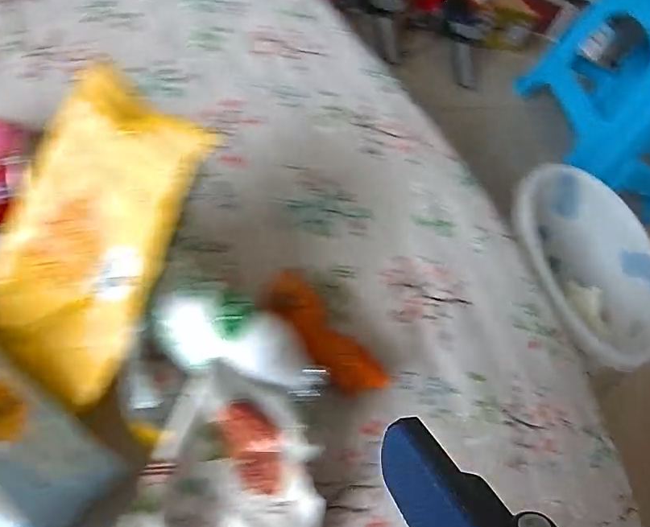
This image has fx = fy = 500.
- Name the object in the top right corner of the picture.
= A blue plastic stool
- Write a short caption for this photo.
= Packets and clutter on a floral tablecloth
- Which has more distance from the camera: the flower-print counter located at <364, 80> or the pale carton located at <50, 465>?
= flower-print counter
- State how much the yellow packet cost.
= Can't tell its price from the photo
